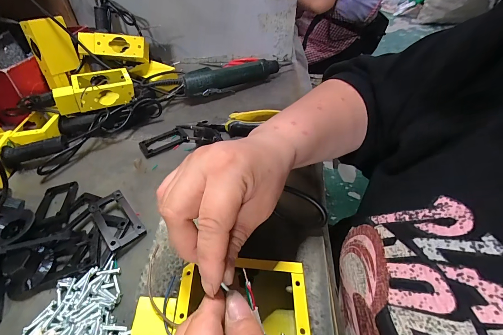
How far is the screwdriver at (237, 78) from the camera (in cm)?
53.0
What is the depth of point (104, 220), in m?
0.294
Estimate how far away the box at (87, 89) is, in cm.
46.2
